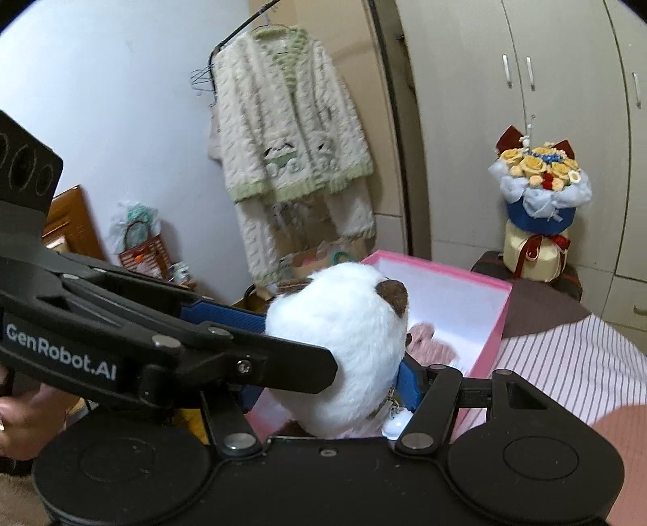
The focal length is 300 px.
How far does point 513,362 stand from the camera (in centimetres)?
33.7

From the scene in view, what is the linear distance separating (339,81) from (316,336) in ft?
3.73

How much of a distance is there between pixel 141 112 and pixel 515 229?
1.53 metres

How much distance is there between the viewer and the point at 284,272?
3.894 feet

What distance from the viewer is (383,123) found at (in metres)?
1.04

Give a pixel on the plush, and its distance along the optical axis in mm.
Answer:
(339, 336), 109 mm

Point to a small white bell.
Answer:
[394,424]

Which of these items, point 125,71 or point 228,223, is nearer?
point 125,71

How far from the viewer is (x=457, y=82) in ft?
2.32

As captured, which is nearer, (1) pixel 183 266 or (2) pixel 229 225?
(1) pixel 183 266

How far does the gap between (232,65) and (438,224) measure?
0.89 meters

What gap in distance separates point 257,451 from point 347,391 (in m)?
0.06

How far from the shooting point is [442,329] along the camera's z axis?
16.29 inches

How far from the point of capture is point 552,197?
0.50m

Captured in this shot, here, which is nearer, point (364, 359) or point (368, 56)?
point (364, 359)

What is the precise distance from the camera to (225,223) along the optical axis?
1526mm

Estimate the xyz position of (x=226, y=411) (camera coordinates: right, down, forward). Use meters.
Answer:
(-0.026, 0.032, 0.070)

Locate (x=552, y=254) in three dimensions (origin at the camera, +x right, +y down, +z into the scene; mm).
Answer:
(579, -81, 611)

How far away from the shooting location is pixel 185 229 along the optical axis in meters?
1.37
